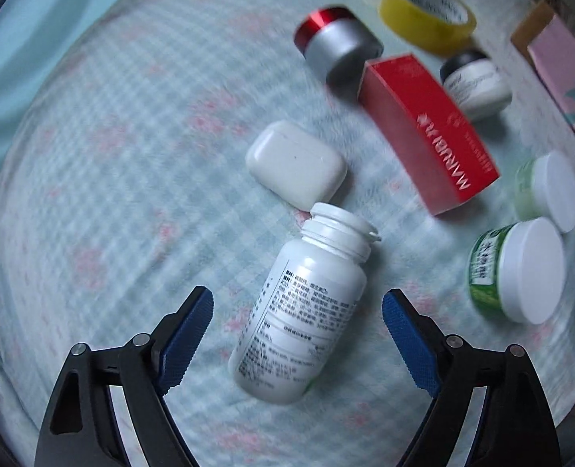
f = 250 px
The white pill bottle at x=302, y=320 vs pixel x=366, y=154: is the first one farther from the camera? no
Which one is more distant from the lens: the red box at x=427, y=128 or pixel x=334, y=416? Pixel x=334, y=416 is deeper.
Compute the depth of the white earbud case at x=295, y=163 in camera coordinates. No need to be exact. Its depth is about 139 mm.
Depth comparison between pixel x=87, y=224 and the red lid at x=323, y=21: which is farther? Pixel x=87, y=224 lies farther out.
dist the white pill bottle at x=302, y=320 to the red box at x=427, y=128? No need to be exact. Straight line: 125 mm.
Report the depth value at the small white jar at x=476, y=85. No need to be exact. Looks like 112 mm.
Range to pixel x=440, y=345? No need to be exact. Close to 67 mm.
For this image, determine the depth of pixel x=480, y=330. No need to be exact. Somewhere near 136 mm.
